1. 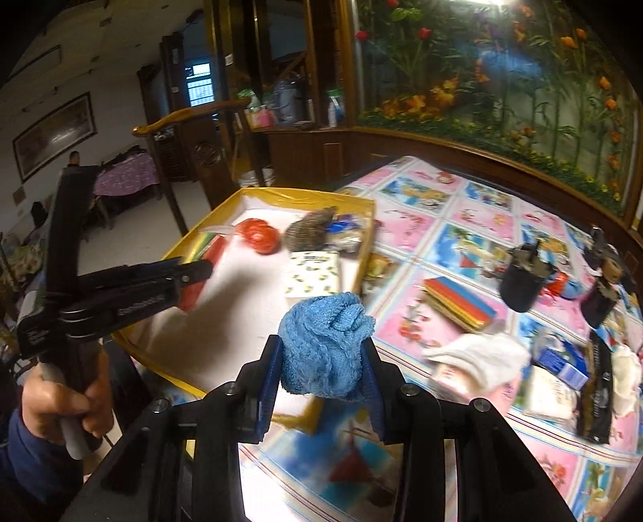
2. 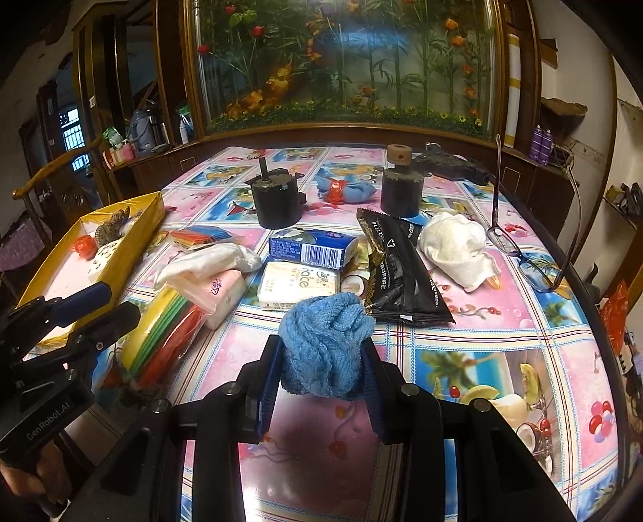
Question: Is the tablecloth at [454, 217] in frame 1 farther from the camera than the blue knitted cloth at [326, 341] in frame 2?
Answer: yes

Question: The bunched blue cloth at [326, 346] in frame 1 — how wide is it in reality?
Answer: ~3.6 centimeters

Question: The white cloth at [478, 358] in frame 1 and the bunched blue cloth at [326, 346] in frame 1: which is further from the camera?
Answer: the white cloth

